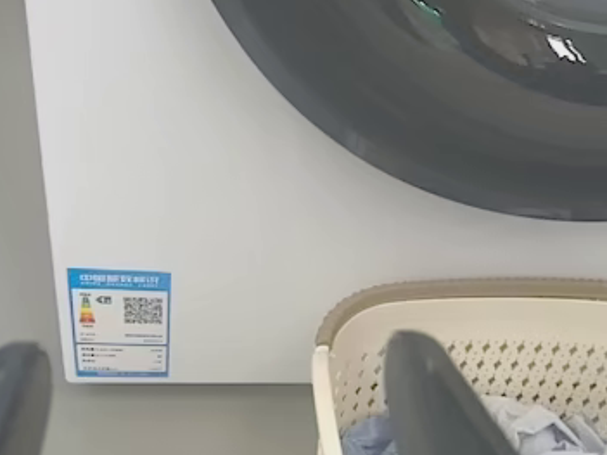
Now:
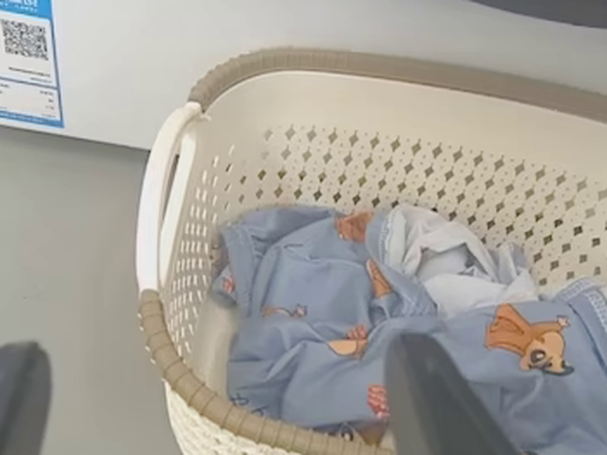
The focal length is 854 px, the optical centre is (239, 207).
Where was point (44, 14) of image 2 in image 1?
[163, 288]
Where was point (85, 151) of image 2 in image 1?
[192, 393]
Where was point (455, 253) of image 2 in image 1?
[546, 432]
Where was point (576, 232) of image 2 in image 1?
out of view
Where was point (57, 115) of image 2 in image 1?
[164, 366]
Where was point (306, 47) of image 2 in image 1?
[390, 280]
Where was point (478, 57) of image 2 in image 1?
[529, 267]
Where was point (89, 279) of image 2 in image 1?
out of view
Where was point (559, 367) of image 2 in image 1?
out of view
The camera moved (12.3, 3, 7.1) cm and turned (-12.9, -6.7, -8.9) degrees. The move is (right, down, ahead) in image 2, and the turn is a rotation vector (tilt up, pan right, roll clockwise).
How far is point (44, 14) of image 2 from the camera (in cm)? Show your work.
Same point in image 1: (163, 288)
Lens distortion: small
Corrected for the turn = (163, 288) rotated by (12.9, 6.7, 8.9) degrees = (266, 90)
Disparity in x = 266 - 44 = 222 px
Pixels from centre = 266 - 239 = 27 px
Depth = (focal length × move right - pixels from centre × move ahead) / disparity = (854 × 12.3 - 27 × 7.1) / 222 = (10504.2 - 191.7) / 222 = 10312.5 / 222 = 46.5 cm
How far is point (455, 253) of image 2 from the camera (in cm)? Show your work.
Same point in image 1: (546, 432)
Lens distortion: small
Corrected for the turn = (546, 432) rotated by (12.9, 6.7, 8.9) degrees = (624, 293)
Disparity in x = 624 - 455 = 169 px
Pixels from centre = 624 - 239 = 385 px
Depth = (focal length × move right - pixels from centre × move ahead) / disparity = (854 × 12.3 - 385 × 7.1) / 169 = (10504.2 - 2733.5) / 169 = 7770.7 / 169 = 46.0 cm
